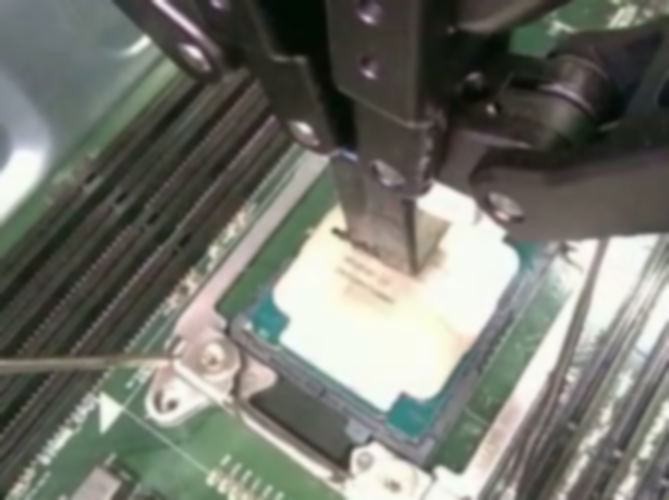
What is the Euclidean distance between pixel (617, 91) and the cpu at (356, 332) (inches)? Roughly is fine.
3
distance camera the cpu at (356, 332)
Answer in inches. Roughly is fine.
7
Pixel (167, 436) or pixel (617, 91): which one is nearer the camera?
pixel (617, 91)
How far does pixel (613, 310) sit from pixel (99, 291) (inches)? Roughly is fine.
5
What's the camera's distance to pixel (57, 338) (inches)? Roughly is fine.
7
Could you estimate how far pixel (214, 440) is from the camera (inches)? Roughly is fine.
7
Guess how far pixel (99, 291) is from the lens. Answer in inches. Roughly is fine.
7
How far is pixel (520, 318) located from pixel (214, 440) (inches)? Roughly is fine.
3
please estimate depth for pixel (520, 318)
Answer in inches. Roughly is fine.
7
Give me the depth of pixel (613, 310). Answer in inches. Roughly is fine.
7
